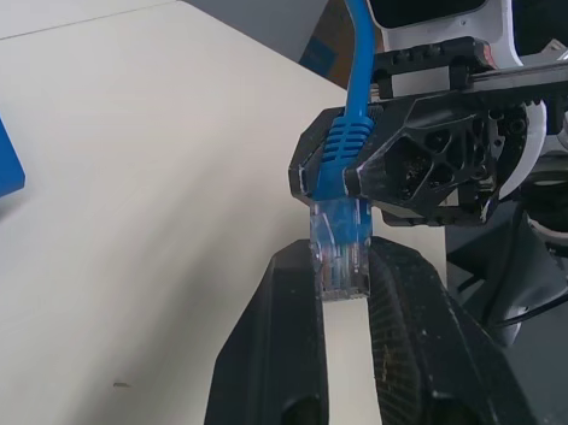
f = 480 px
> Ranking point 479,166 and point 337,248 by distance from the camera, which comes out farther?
point 479,166
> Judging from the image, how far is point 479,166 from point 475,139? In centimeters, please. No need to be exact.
about 1 cm
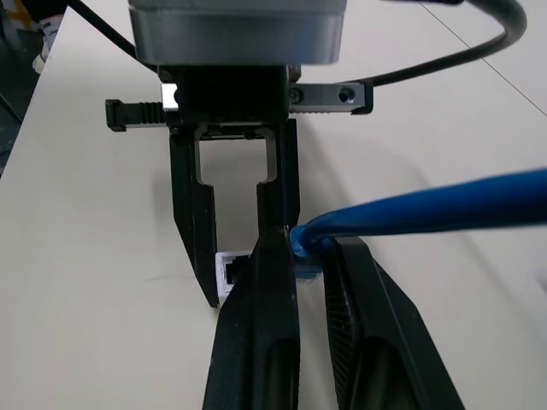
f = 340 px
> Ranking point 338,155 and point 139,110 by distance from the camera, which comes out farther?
point 338,155
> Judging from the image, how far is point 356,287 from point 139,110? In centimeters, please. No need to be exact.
about 10 cm
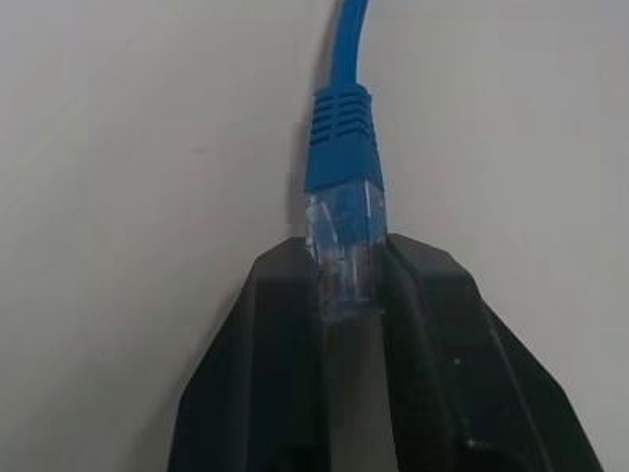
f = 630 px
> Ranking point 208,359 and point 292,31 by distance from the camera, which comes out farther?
point 292,31
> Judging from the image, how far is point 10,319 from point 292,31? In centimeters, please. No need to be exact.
about 8 cm
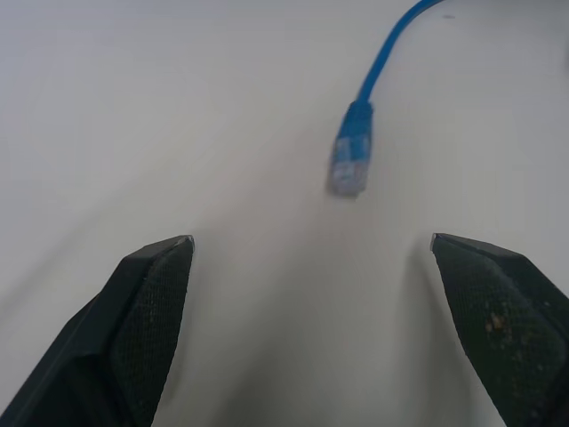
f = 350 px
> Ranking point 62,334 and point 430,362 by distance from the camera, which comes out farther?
point 430,362
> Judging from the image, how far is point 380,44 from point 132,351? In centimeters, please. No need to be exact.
about 17 cm
